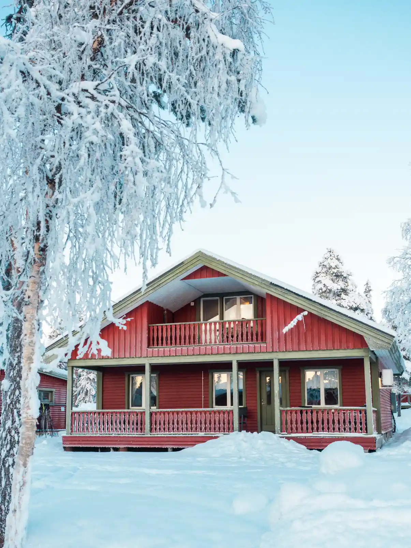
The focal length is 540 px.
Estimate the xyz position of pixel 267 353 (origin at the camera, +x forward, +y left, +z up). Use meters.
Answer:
(16.97, -1.94, -2.49)

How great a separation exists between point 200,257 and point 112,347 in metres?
4.25

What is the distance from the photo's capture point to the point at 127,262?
6344 mm

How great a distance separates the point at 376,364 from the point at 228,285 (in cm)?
623

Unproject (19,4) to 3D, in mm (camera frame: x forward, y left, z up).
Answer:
(6988, 2383, 3456)

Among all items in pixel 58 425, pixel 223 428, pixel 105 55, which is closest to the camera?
pixel 105 55

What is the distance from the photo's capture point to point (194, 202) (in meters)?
7.00

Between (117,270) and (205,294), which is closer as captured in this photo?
(117,270)

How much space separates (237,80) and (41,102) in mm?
2587

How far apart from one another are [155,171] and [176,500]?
5163 mm

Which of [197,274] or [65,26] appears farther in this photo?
[197,274]

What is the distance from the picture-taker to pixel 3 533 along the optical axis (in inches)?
234

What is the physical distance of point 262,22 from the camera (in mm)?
7383

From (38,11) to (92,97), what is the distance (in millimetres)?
1156

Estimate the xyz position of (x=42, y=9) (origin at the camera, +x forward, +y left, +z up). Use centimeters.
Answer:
(636, 191, 309)

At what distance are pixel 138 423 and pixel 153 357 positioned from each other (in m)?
2.24

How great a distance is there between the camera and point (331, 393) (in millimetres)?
18656

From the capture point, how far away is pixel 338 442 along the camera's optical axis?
369 inches

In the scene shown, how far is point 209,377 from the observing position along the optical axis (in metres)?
19.9

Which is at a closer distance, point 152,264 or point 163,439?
point 152,264

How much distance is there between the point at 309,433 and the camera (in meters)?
16.3

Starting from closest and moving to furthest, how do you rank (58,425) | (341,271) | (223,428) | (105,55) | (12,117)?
(12,117) < (105,55) < (223,428) < (58,425) < (341,271)

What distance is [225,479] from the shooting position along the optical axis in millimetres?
10203
